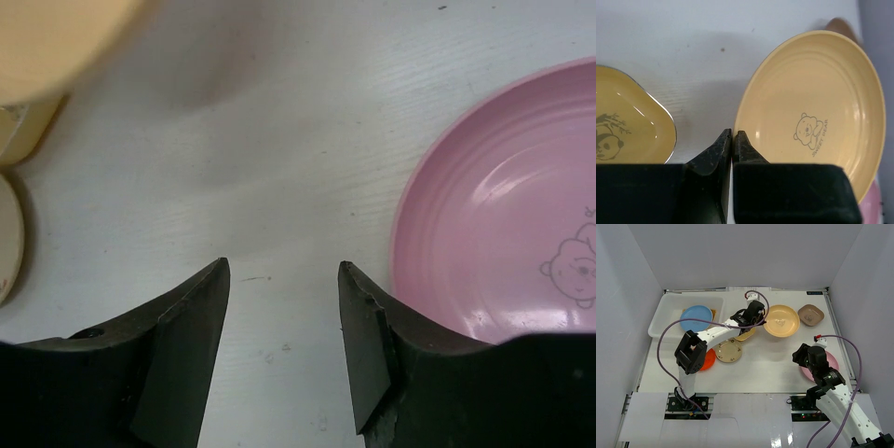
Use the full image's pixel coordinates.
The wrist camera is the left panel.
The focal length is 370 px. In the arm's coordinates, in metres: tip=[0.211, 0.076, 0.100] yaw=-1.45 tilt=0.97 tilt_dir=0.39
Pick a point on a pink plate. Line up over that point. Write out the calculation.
Pink plate: pixel (503, 233)
Where the gripper would land: (338, 260)
Offset right in the image: about 0.094 m
Offset up in the image: about 0.017 m
Image right, in the arm's axes = (cos(yaw), sin(yaw)) = (cos(-1.45), sin(-1.45)) = (0.121, -0.993)
Image up, in the arm's axes = (-sin(yaw), cos(yaw)) = (0.993, 0.121)
Move = offset right * image right + offset up * image up = 0.094 * (0.121, -0.993) + 0.017 * (0.993, 0.121) = (0.028, -0.091) m
Target = tip + move = (0.211, 0.076) + (0.028, -0.091) = (0.239, -0.015) m
Length of the move = sqrt(0.028^2 + (-0.091)^2) = 0.095 m
Lined up to begin with (within 0.02 m)? 0.095 >= 0.02, so no
